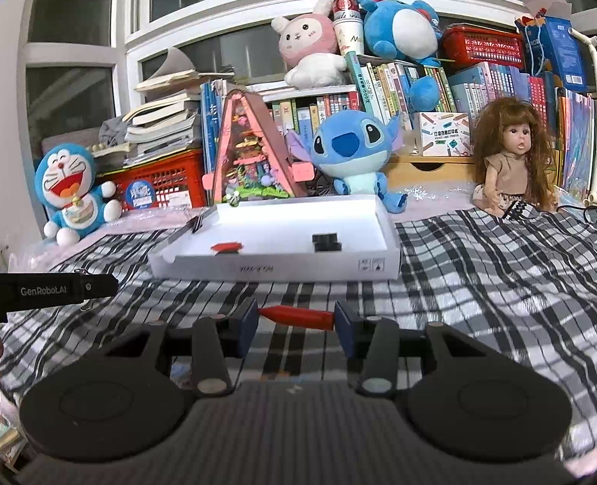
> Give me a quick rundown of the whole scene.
A black two-jaw gripper is in the foreground with a small red pointed object at its fingertips, facing a white box with a few small items in it on a black-and-white checked cloth. Behind that are plush toys, a doll, a pink triangular toy and lots of books and papers by the windows. Part of a black device labelled GenRobot.AI shows at the left edge.
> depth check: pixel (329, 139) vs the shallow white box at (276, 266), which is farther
pixel (329, 139)
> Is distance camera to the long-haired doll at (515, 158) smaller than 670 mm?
Yes
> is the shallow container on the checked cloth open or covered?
It's open at the top, with no lid on it.
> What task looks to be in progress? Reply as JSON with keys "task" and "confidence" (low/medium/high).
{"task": "picking up small objects and placing them in a shallow white box", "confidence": "medium"}
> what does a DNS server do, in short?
Translates domain names into IP addresses
